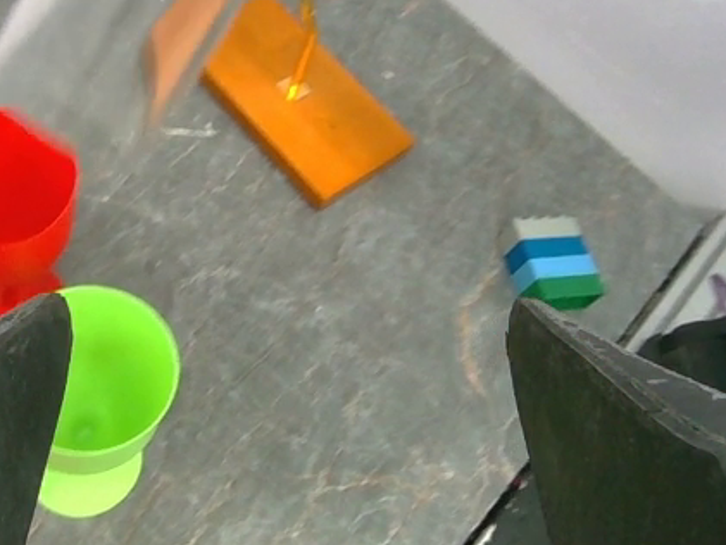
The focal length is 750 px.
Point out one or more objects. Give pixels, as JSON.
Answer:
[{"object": "wine glass rack", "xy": [309, 123]}]

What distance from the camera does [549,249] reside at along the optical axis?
65.5cm

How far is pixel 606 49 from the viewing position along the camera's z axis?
79.0 centimetres

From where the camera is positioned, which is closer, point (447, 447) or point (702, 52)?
point (447, 447)

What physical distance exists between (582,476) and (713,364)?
448 millimetres

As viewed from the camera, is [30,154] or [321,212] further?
[321,212]

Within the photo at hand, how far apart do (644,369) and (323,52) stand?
2.075 feet

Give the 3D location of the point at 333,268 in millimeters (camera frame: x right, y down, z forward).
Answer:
(-26, -4, 611)

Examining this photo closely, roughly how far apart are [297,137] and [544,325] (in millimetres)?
528

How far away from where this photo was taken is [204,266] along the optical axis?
1.877 feet

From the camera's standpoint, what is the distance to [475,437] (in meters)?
0.584

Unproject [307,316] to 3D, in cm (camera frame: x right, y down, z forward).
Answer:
(-4.4, 3.4, 58.3)

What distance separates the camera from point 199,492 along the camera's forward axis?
49.4cm

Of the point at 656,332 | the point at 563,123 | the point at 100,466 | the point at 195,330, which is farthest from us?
the point at 563,123

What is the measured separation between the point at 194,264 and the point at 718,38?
0.532 metres

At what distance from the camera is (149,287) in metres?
0.549

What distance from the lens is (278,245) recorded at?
0.603m

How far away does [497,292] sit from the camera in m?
0.657
